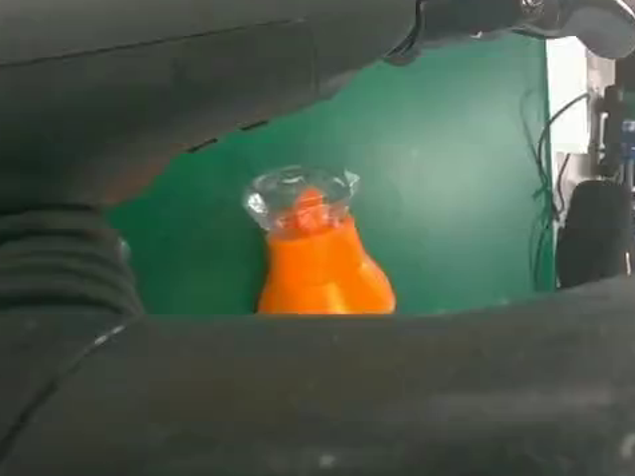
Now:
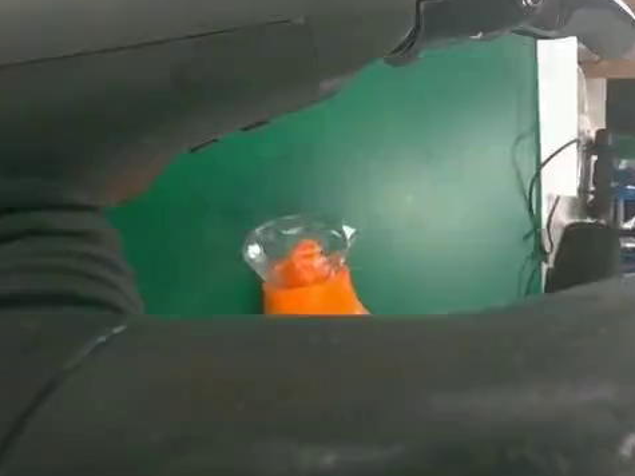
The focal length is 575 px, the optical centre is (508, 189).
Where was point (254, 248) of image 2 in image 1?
[255, 198]
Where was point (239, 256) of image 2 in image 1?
[239, 205]
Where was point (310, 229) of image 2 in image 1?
[312, 177]
